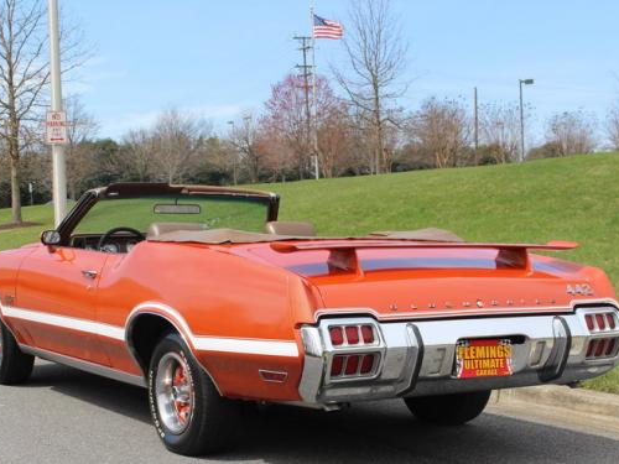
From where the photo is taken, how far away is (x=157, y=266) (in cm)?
480

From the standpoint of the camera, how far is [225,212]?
6.49m

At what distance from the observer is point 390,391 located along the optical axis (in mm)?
3967

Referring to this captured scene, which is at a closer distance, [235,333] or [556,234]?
[235,333]

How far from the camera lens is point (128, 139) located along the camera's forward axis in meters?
77.6

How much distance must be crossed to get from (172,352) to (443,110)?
50258 millimetres

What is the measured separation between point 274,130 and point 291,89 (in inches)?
129

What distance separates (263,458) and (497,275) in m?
1.62

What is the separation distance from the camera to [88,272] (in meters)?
5.47

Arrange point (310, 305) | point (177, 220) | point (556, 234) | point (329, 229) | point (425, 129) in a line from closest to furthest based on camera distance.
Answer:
point (310, 305) < point (177, 220) < point (556, 234) < point (329, 229) < point (425, 129)

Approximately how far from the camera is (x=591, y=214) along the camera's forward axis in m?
17.6

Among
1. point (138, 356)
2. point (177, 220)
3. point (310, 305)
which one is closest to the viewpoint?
point (310, 305)

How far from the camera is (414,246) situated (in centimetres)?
469

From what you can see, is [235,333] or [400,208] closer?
[235,333]

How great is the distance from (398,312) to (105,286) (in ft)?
6.75

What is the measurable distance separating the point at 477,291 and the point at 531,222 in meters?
14.3

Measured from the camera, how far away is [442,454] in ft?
16.1

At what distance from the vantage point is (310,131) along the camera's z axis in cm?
5701

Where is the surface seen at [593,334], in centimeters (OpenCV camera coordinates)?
(147, 53, 445)

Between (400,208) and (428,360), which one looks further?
(400,208)

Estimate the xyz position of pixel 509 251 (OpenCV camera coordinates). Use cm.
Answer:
(112, 11, 480)

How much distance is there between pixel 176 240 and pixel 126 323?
566 millimetres

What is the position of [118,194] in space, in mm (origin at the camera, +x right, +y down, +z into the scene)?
(-1343, -261, 5984)
